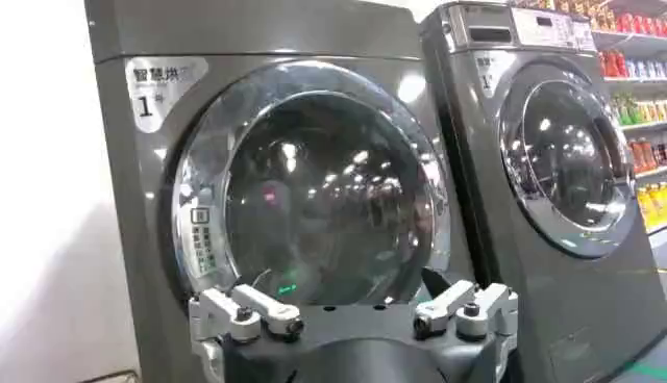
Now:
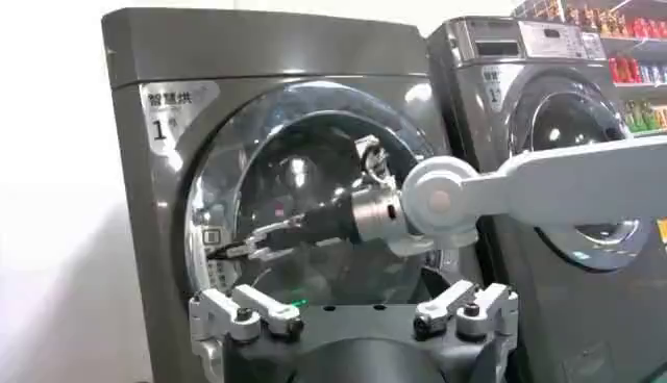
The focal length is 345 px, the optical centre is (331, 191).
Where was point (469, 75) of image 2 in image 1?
[462, 61]
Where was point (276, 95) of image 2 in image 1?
[267, 73]
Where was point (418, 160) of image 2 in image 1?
[412, 148]
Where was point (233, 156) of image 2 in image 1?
[222, 136]
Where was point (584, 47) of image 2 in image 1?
[574, 37]
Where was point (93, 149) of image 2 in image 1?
[76, 133]
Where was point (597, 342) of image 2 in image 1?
[582, 327]
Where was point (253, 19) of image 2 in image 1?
out of view
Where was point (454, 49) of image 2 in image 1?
[448, 34]
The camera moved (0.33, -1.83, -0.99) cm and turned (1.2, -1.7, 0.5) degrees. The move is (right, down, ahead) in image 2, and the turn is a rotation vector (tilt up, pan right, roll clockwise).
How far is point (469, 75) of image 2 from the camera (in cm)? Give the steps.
Same point in image 1: (462, 61)
Lens distortion: small
Without the rotation = (462, 61) rotated by (-1.2, 1.7, -0.5) degrees = (472, 67)
Disparity in y = 67 - 75 = -8 px, too small to triangulate
Depth by eye ≈ 83.7 cm
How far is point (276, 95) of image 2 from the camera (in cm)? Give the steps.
Same point in image 1: (267, 73)
Lens distortion: small
Without the rotation = (267, 73) rotated by (-1.2, 1.7, -0.5) degrees = (277, 82)
Disparity in y = 82 - 95 = -13 px
Pixels from centre = 82 - 191 = -109 px
Depth = (focal length · move down - pixels from centre · move ahead) / disparity = (345 · (-1.83) - (-109) · (-0.99)) / (-13) = (-631.35 - 107.91) / (-13) = -739.26 / (-13) = 56.9 cm
